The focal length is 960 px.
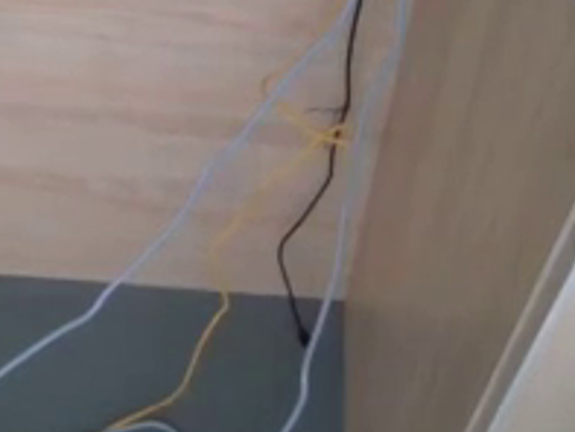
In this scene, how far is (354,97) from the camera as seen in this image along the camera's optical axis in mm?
996

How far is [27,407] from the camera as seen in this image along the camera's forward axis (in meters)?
1.155

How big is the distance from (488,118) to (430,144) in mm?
166

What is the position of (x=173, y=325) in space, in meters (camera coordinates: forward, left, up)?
(1.222, 0.145, -0.138)

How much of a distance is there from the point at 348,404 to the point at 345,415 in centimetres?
2.9

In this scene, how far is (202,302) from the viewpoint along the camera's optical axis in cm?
124.2

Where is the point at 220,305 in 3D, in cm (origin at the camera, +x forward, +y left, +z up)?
(124.6, 8.8, -11.5)

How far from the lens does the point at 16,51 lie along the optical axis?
98.4cm

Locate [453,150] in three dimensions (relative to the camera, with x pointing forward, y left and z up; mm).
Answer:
(691, -119, 47)

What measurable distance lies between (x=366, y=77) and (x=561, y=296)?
0.532 metres

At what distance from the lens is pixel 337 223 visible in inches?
45.66

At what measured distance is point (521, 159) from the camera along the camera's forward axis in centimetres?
53.0

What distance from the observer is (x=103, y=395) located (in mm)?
1169

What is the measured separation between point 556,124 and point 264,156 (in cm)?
62.6

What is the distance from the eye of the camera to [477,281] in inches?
23.78

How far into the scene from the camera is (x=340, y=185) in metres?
1.109
